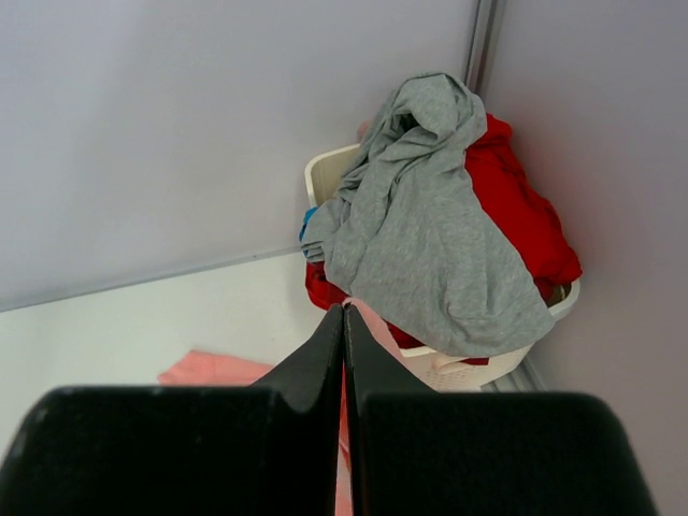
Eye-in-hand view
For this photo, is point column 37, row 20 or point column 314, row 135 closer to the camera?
point column 37, row 20
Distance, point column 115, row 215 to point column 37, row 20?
roughly 0.280 m
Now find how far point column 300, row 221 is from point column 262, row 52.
roughly 0.306 m
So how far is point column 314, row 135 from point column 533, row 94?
roughly 0.308 m
